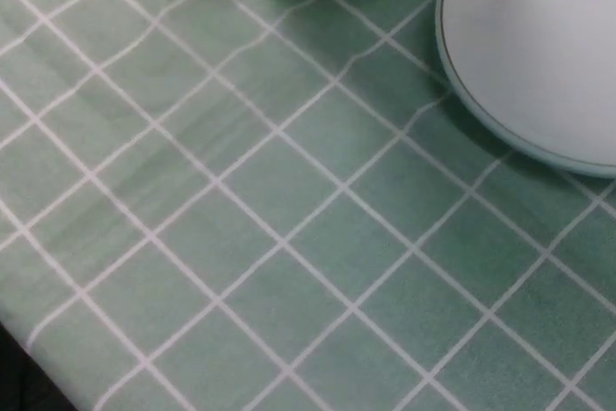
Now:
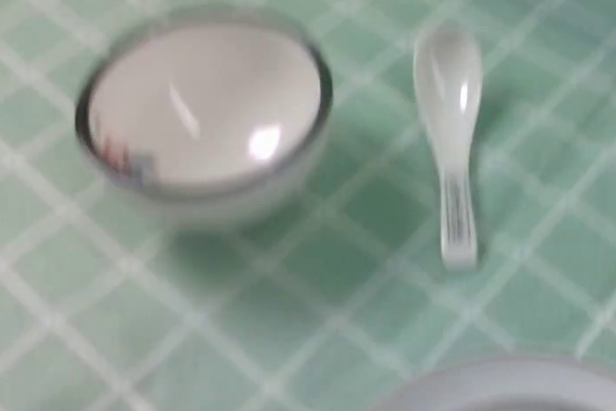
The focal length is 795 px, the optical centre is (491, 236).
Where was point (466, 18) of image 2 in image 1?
out of view
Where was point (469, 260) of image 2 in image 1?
out of view
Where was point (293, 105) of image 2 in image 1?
out of view
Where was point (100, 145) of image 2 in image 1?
out of view
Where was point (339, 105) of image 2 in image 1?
out of view
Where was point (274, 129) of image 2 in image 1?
out of view
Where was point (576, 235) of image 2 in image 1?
out of view
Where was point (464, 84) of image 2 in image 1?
out of view
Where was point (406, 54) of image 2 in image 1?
out of view
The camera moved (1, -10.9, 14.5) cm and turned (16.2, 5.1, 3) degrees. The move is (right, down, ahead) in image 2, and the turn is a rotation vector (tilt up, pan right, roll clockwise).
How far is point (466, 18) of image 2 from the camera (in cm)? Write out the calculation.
Match in image 1: out of view, so can't triangulate
Depth by eye ≈ 48.9 cm
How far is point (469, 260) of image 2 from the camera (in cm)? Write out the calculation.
Match in image 1: out of view, so can't triangulate
Depth by eye ≈ 38.1 cm
